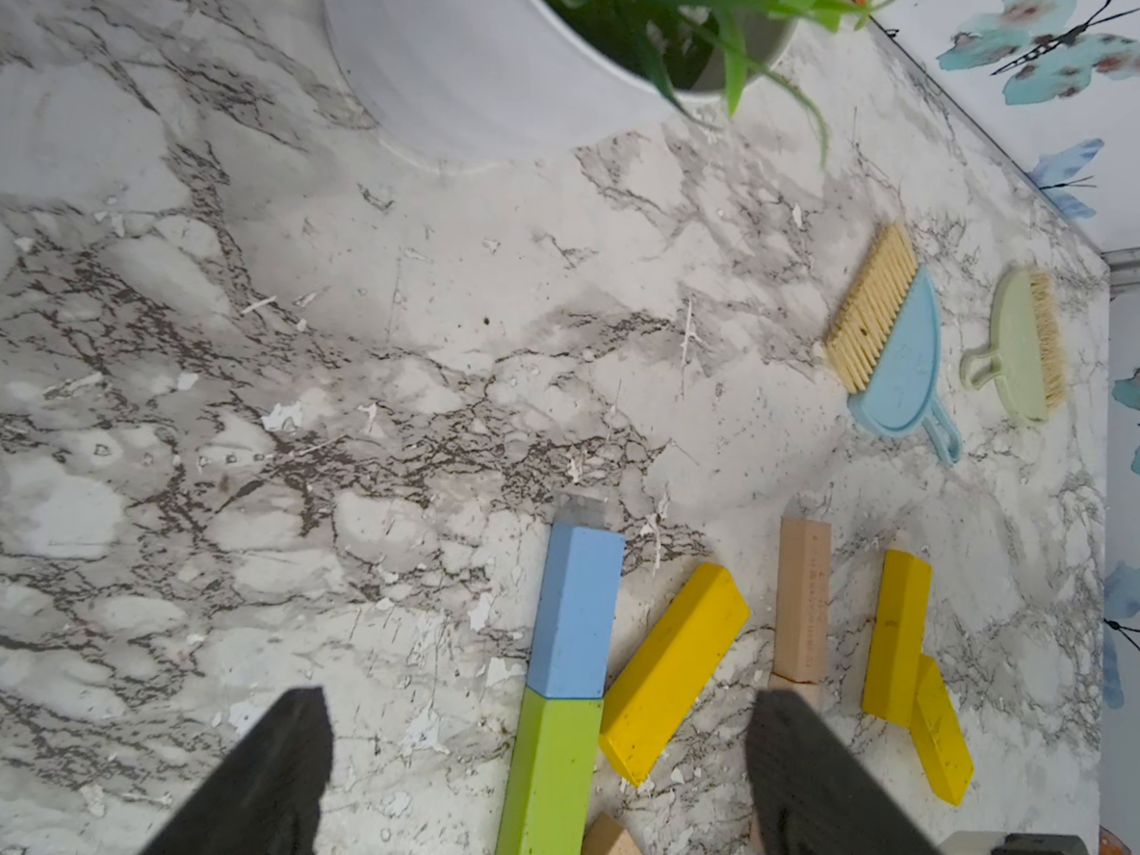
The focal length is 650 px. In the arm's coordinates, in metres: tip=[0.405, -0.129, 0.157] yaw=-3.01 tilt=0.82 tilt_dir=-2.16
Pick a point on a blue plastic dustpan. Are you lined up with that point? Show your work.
Blue plastic dustpan: at (894, 402)
Spot straight below the gripper: (281, 560)
Offset right in the picture ≈ 0.373 m
Offset up in the picture ≈ 0.053 m
Picture right, in the arm's axes = (cos(yaw), sin(yaw)) = (cos(-3.01), sin(-3.01)) = (-0.991, -0.131)
Picture up, in the arm's axes = (-sin(yaw), cos(yaw)) = (0.131, -0.991)
Move = offset right · picture right + offset up · picture up = 0.373 · (-0.991, -0.131) + 0.053 · (0.131, -0.991) = (-0.363, -0.101) m
Goal = tip + move = (0.405, -0.129) + (-0.363, -0.101) = (0.042, -0.230) m
Distance to move = √((-0.363)² + (-0.101)²) = 0.377 m
Lined up (within 0.02 m)? 0.377 ≥ 0.02, so no
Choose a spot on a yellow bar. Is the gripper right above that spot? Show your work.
Yellow bar: at (663, 680)
Spot straight below the gripper: (281, 560)
Offset right in the picture ≈ 0.156 m
Offset up in the picture ≈ -0.062 m
Picture right, in the arm's axes = (cos(yaw), sin(yaw)) = (cos(-3.01), sin(-3.01)) = (-0.991, -0.131)
Picture up, in the arm's axes = (-sin(yaw), cos(yaw)) = (0.131, -0.991)
Move = offset right · picture right + offset up · picture up = 0.156 · (-0.991, -0.131) + (-0.062) · (0.131, -0.991) = (-0.163, 0.041) m
Goal = tip + move = (0.405, -0.129) + (-0.163, 0.041) = (0.242, -0.088) m
Distance to move = √((-0.163)² + 0.041²) = 0.168 m
Lined up (within 0.02 m)? 0.168 ≥ 0.02, so no
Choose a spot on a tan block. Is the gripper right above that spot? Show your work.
Tan block: at (805, 556)
Spot straight below the gripper: (281, 560)
Offset right in the picture ≈ 0.262 m
Offset up in the picture ≈ -0.025 m
Picture right, in the arm's axes = (cos(yaw), sin(yaw)) = (cos(-3.01), sin(-3.01)) = (-0.991, -0.131)
Picture up, in the arm's axes = (-sin(yaw), cos(yaw)) = (0.131, -0.991)
Move = offset right · picture right + offset up · picture up = 0.262 · (-0.991, -0.131) + (-0.025) · (0.131, -0.991) = (-0.263, -0.010) m
Goal = tip + move = (0.405, -0.129) + (-0.263, -0.010) = (0.142, -0.139) m
Distance to move = √((-0.263)² + (-0.010)²) = 0.263 m
Lined up (within 0.02 m)? 0.263 ≥ 0.02, so no
